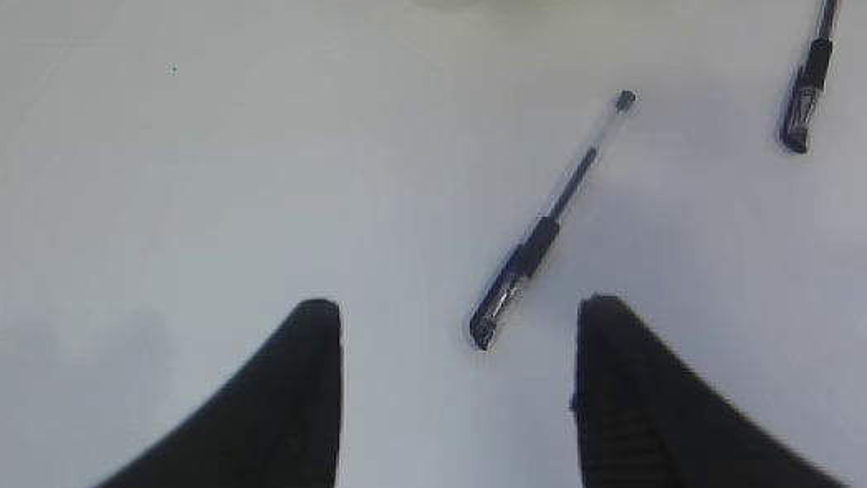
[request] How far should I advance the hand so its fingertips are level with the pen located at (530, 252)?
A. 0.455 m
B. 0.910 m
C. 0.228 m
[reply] C.
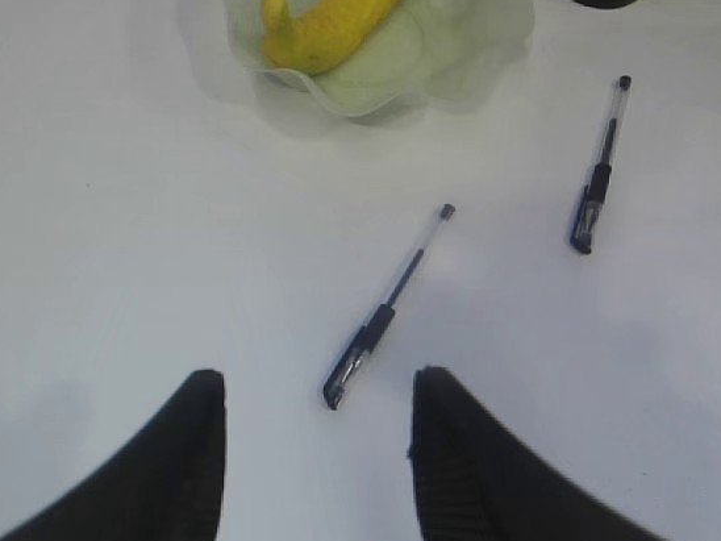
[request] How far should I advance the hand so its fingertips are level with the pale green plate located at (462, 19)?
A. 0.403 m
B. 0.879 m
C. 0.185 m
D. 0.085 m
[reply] A.
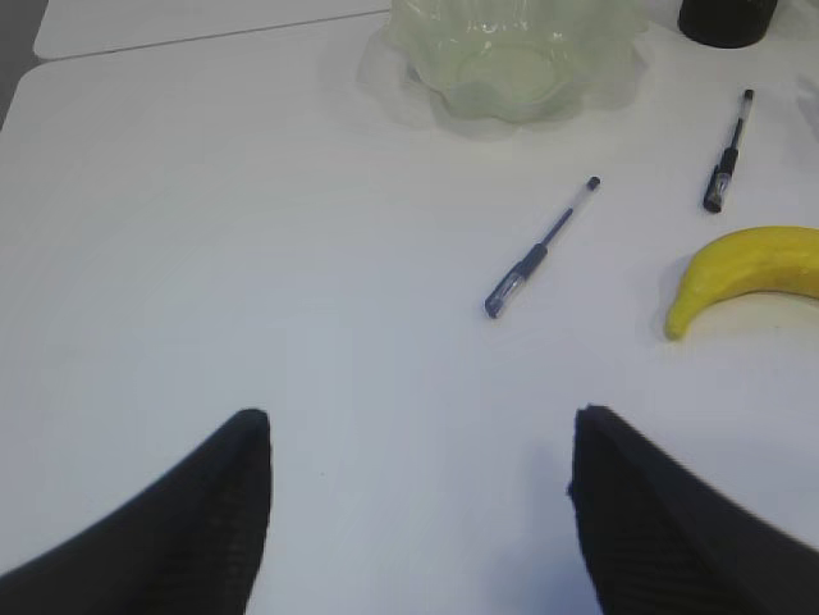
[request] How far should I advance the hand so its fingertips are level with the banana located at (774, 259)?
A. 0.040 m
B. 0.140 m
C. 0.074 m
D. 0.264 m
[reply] D.
